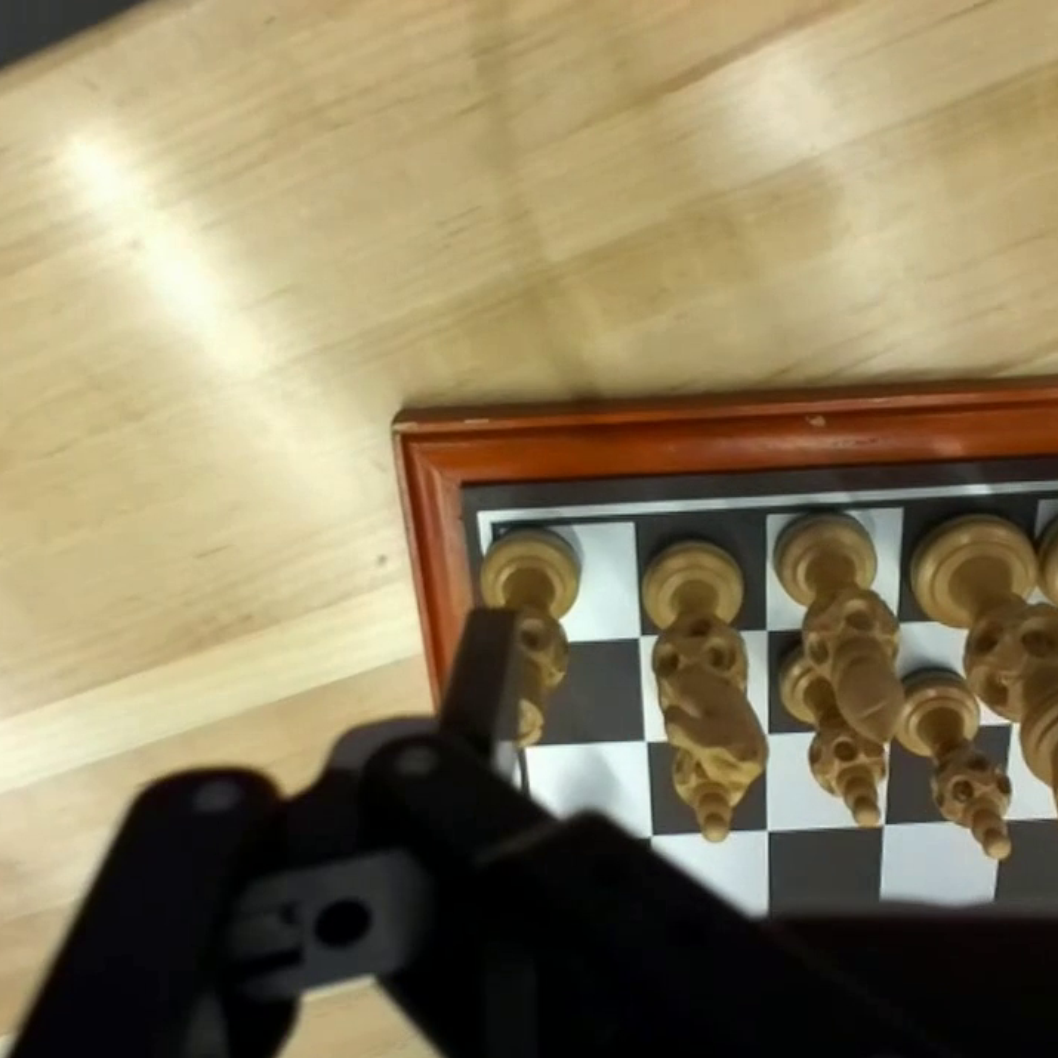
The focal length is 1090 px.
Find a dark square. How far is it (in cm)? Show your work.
Location: (826, 860)
Endpoints: (770, 872), (879, 868)
Apparent span = √((879 - 770)² + (872 - 868)²) = 109 px
Real span ≈ 3.8 cm
Depth = focal length × real span / apparent span = 1090 × 3.8 / 109 = 38.0 cm
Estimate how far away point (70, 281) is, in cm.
31.3
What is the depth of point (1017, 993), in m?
0.085
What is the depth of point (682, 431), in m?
0.316
